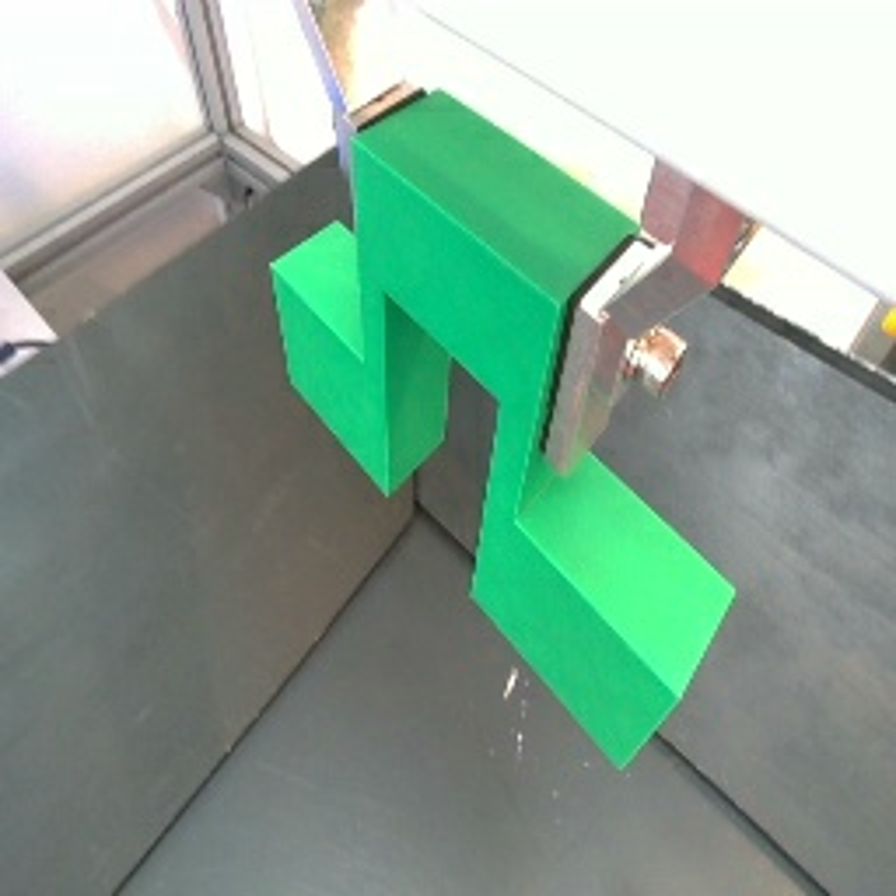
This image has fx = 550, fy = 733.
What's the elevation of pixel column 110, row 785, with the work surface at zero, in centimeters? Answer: 3.8 centimeters
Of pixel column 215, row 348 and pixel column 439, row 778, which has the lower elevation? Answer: pixel column 439, row 778
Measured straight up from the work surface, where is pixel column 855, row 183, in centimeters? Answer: 33.4 centimeters
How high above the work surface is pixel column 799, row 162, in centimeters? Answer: 33.4 centimeters
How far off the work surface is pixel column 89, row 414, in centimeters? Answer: 13.9 centimeters
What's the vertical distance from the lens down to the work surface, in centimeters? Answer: 36.6 centimeters
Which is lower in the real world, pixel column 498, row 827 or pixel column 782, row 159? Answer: pixel column 498, row 827
